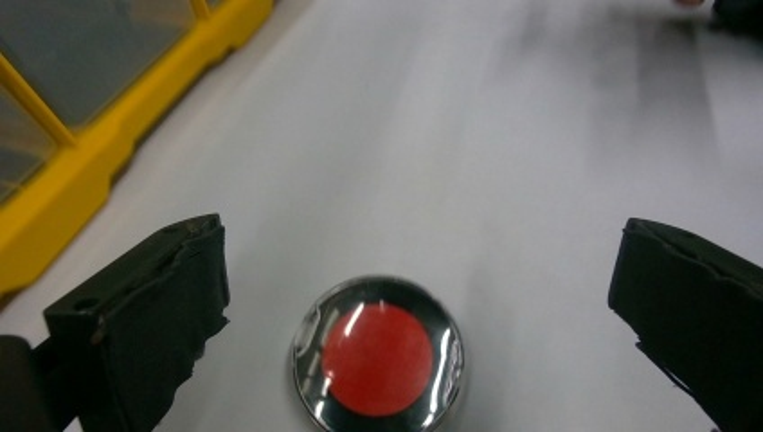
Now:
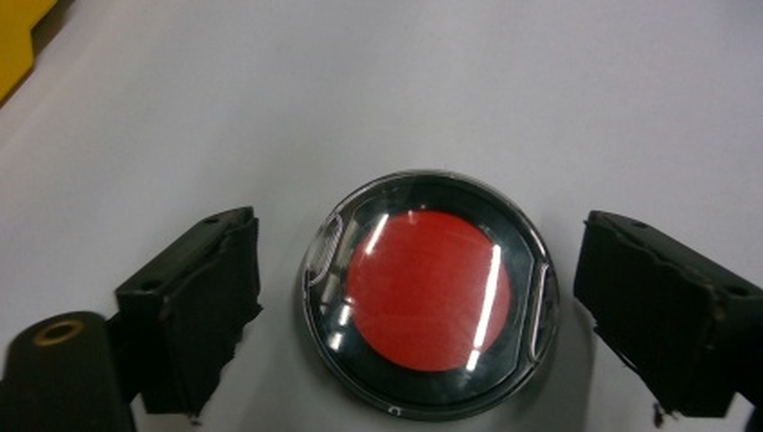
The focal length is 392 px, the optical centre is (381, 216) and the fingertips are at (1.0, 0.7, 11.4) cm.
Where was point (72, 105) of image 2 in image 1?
[133, 227]
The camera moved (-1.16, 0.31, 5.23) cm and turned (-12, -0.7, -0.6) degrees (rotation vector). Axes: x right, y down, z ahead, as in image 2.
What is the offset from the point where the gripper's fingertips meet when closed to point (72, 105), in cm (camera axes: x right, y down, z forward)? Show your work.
In image 1: (133, 227)
Lens distortion: small
Corrected for the turn = (133, 227) rotated by (12, 0.7, 0.6) degrees = (136, 142)
Parallax in x = 136 - 72 = 64 px
Pixels from centre = 136 - 381 = -245 px
Depth = (focal length * move right - pixels from centre * move ahead) / parallax = (392 * (-1.16) - (-245) * 5.23) / 64 = (-454.72 - (-1281.35)) / 64 = 826.63 / 64 = 12.9 cm
Right of the camera = (x - centre x) * depth / focal length = (72 - 381) * 12.9 / 392 = -10.2 cm
Down from the camera = (y - centre y) * depth / focal length = (105 - 216) * 12.9 / 392 = -3.7 cm
From the fingertips = (right, down, depth) - fingertips = (-10.2, -3.7, 12.9) - (1.0, 0.7, 11.4) = (-11.2, -4.4, 1.5) cm
Between the fingers? no
